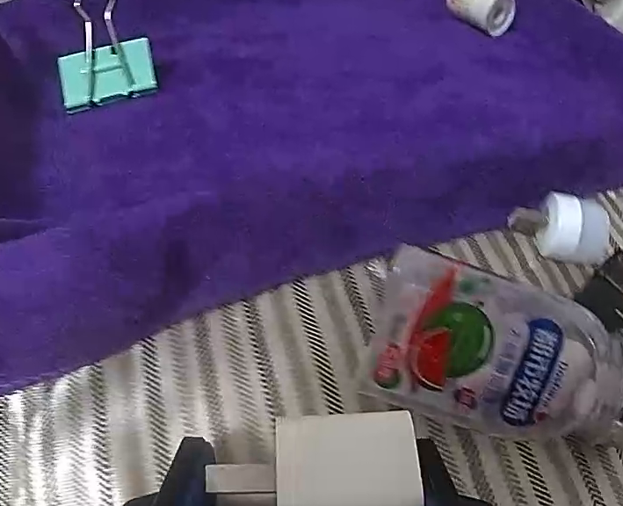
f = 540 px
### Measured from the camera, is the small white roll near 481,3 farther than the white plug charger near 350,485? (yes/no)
Yes

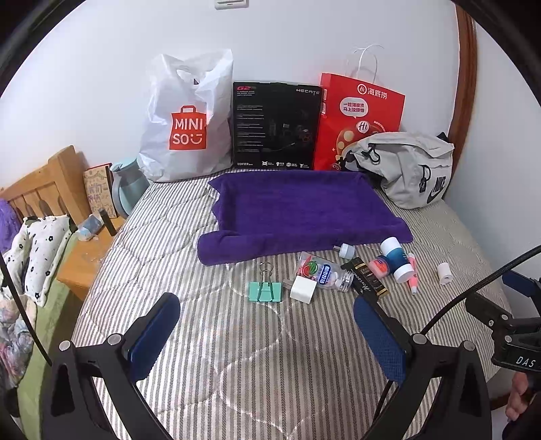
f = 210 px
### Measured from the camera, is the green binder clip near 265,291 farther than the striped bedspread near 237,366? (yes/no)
Yes

